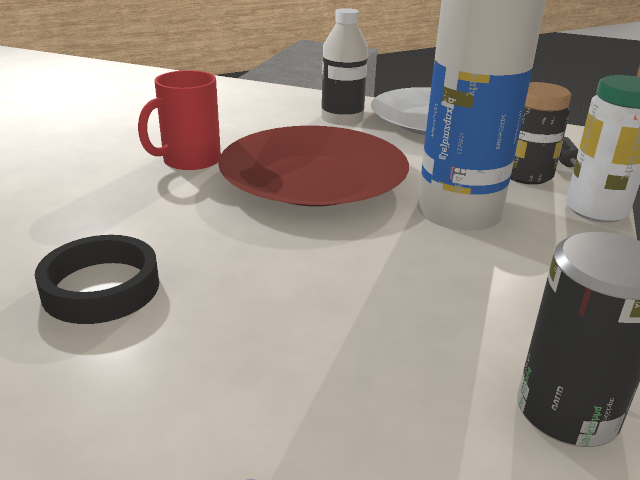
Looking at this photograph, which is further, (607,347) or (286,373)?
(286,373)

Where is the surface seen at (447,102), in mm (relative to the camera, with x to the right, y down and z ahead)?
(115, -124, 568)

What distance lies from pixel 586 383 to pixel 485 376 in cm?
9.1

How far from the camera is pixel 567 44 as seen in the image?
14.128ft

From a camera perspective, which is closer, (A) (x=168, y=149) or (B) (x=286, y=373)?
(B) (x=286, y=373)

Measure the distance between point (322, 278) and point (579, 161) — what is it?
0.296 m

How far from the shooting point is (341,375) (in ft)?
1.451

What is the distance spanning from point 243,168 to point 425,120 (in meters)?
0.297

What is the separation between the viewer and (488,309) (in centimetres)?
51.2

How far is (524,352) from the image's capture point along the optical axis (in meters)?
0.468

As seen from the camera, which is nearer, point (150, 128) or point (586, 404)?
point (586, 404)

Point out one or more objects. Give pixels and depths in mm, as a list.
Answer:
- plate (313, 165): 733 mm
- jar (541, 133): 675 mm

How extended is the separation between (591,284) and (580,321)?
0.95 inches

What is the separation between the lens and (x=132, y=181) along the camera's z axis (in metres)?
0.695

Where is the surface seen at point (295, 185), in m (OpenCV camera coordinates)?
(-0.027, -0.060, 0.687)

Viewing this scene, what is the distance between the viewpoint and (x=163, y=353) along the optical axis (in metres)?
0.457

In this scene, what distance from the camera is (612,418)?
0.377 metres

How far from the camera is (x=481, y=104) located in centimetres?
55.3
